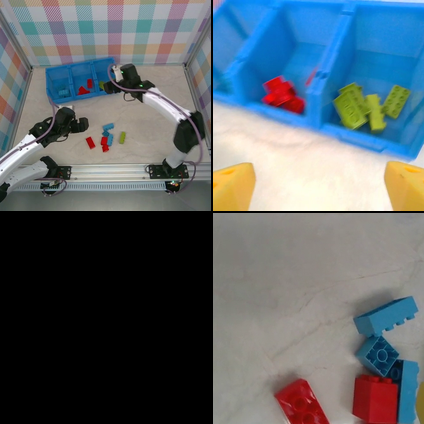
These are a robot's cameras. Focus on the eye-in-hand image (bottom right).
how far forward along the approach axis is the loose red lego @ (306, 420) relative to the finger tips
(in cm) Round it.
9 cm

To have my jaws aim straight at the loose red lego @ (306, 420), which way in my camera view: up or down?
down

